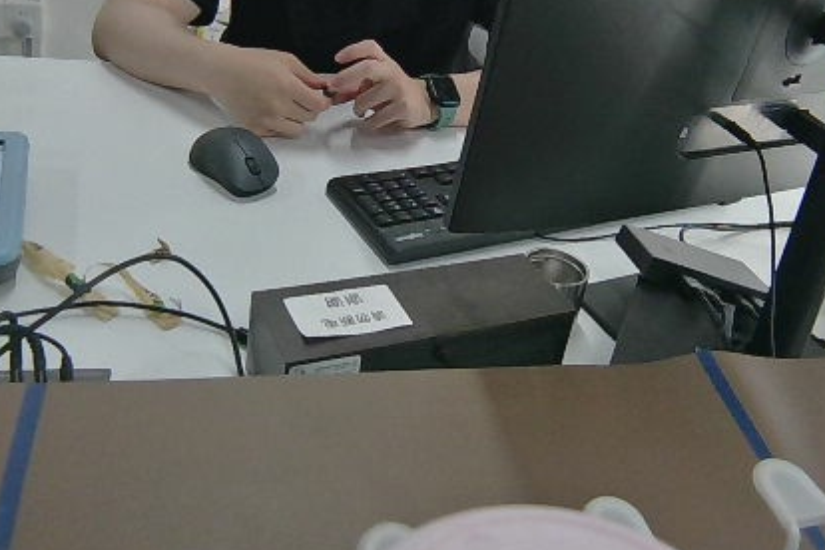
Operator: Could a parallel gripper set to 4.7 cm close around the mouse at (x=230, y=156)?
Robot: No
